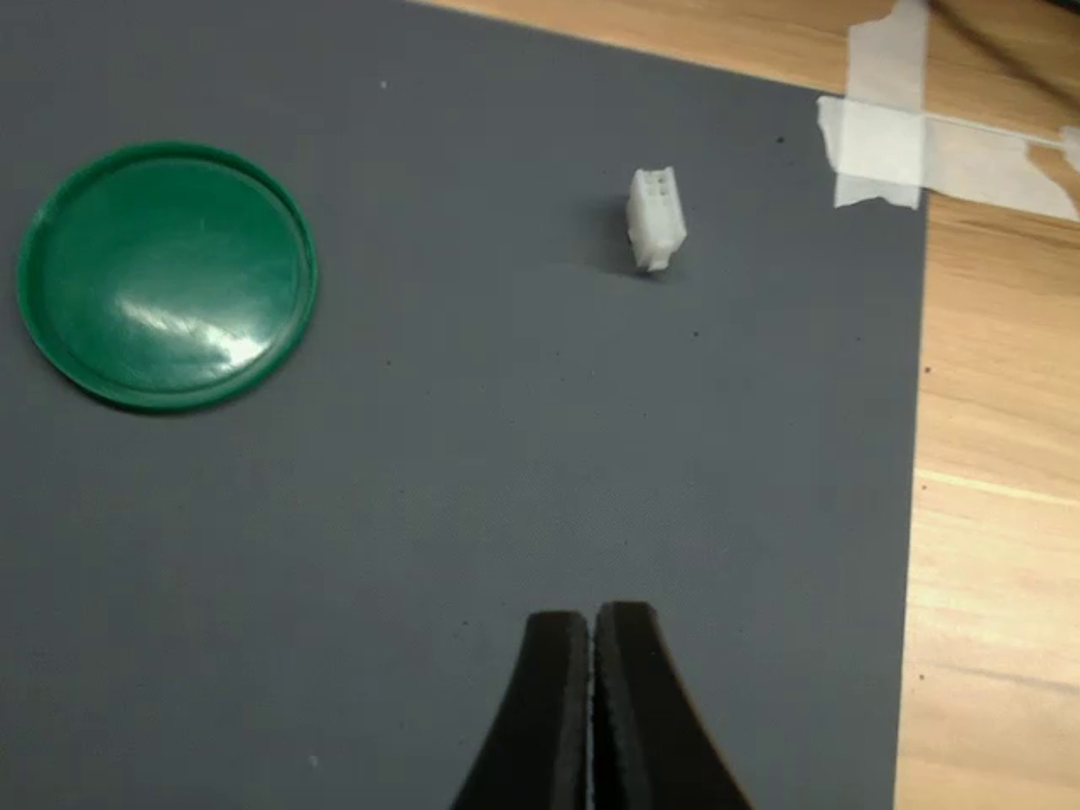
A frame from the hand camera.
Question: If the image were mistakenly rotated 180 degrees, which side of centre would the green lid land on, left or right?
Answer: right

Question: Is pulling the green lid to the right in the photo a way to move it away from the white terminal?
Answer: no

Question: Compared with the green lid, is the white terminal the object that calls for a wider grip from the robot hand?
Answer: no

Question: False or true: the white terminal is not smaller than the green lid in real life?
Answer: false

